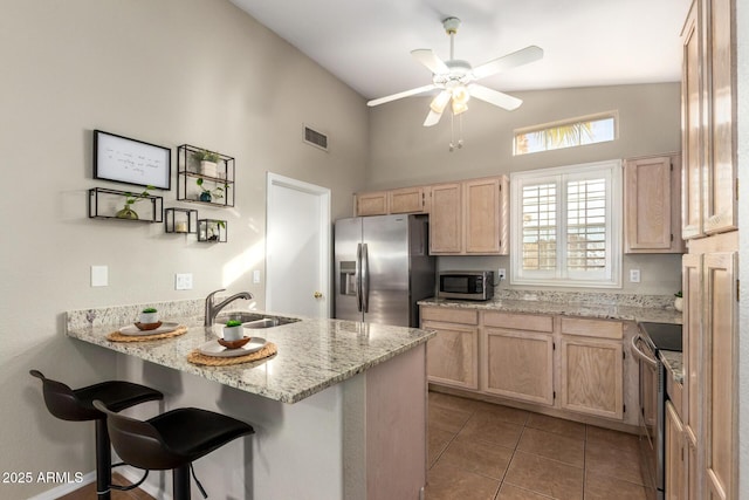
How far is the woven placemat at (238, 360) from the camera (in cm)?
141.3
